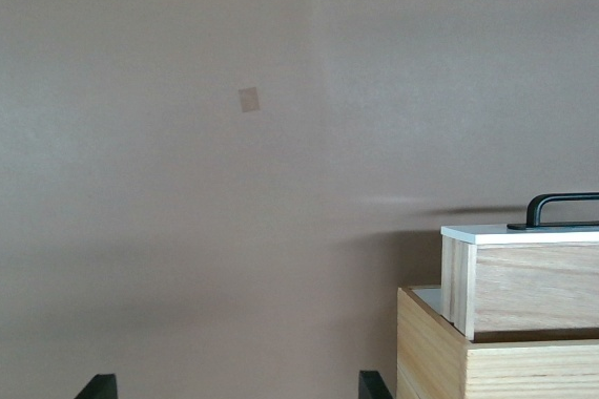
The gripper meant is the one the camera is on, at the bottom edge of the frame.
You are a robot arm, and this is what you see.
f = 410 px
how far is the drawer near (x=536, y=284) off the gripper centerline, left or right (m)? 0.283 m right, roughly.
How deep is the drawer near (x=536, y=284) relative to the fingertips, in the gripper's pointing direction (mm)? Roughly 243 mm.
